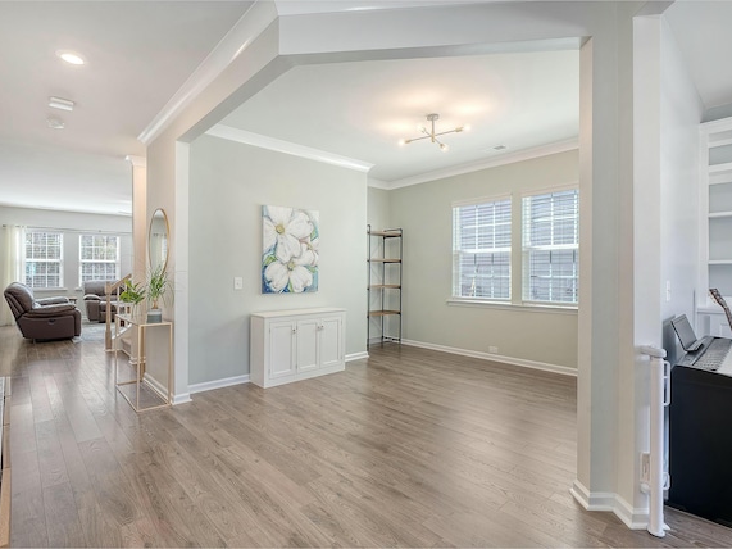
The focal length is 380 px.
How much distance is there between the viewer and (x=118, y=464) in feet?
8.01

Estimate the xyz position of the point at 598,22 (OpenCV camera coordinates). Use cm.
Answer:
(121, -131, 201)

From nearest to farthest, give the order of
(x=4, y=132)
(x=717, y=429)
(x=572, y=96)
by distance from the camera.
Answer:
(x=717, y=429), (x=572, y=96), (x=4, y=132)

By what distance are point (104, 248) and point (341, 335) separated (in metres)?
8.34

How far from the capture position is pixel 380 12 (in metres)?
2.07

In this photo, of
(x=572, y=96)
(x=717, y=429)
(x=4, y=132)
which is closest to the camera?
(x=717, y=429)

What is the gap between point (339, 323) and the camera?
191 inches

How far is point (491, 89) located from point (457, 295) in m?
3.25

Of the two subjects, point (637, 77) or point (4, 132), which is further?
point (4, 132)

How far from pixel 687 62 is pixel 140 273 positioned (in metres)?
5.66

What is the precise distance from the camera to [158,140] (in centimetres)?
404

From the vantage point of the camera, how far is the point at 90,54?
8.59 ft

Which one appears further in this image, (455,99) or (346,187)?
(346,187)

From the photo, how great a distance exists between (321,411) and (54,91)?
138 inches

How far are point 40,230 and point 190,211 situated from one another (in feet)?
25.6

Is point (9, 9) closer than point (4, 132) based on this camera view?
Yes

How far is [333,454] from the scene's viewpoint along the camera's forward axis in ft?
8.59

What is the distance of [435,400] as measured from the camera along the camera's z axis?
3715 millimetres

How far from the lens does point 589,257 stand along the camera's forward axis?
6.67ft

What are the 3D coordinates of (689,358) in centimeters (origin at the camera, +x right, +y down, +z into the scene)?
(181, 47, 217)

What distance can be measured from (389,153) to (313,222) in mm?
1343

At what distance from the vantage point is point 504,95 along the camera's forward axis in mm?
3345

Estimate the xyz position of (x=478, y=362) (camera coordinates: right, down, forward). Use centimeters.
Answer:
(155, 121, 529)
